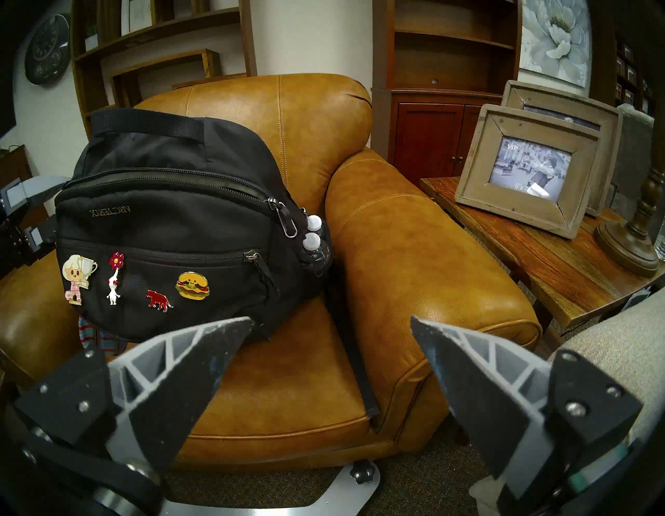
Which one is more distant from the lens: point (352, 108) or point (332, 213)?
point (352, 108)

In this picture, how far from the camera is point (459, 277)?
33.9 cm

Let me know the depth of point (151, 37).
114.0 cm

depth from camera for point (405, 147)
144.8 cm

